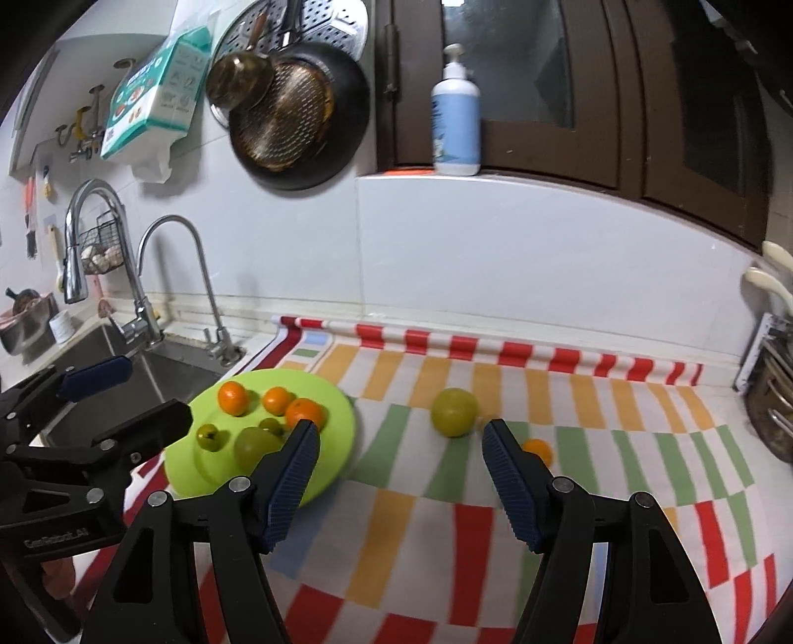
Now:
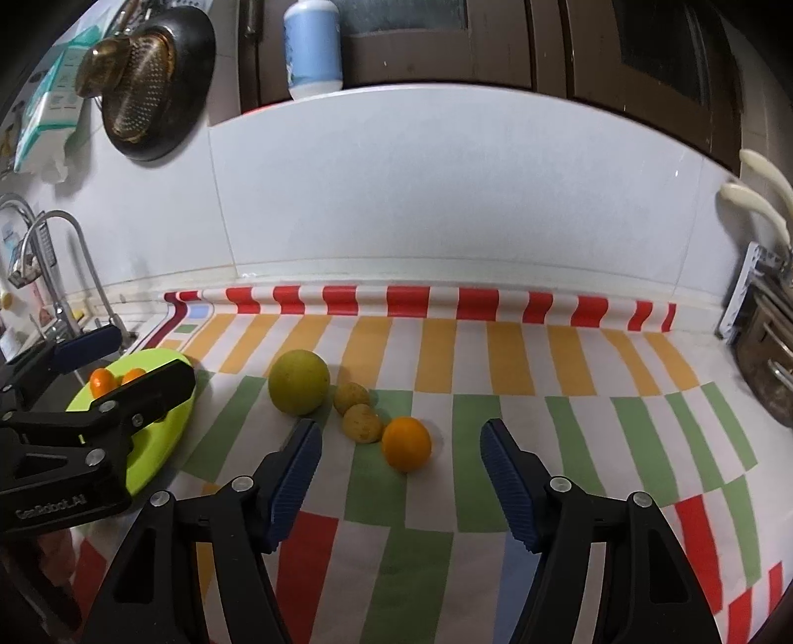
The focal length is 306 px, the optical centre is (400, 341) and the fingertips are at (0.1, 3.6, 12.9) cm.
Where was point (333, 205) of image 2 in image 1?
[467, 272]
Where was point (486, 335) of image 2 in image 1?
[569, 383]
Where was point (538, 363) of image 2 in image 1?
[606, 407]
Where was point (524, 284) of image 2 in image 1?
[597, 347]
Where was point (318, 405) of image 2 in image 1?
[468, 431]
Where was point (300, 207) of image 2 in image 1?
[438, 268]
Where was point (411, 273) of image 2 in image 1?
[518, 332]
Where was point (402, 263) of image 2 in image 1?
[513, 324]
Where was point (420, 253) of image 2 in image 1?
[527, 318]
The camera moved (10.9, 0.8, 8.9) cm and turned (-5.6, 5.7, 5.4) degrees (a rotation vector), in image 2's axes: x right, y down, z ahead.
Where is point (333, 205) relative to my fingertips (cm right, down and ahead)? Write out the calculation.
In image 1: (467, 272)
Lens distortion: too large to triangulate
Depth by eye: about 29.3 cm
Right of the camera: about -7.0 cm
Down from the camera: about -14.2 cm
Offset = (right, down, depth) - fingertips = (-7.0, -14.2, 29.3) - (0.1, 3.6, 12.9) = (-7.1, -17.8, 16.4) cm
Between the fingers? no
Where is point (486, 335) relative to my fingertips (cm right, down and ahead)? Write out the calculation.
In image 1: (569, 383)
Lens distortion: too large to triangulate
Depth by eye: about 30.5 cm
Right of the camera: about 8.8 cm
Down from the camera: about -0.6 cm
Offset = (right, down, depth) - fingertips = (8.8, -0.6, 30.5) - (0.1, 3.6, 12.9) = (8.7, -4.2, 17.6) cm
Between the fingers? no
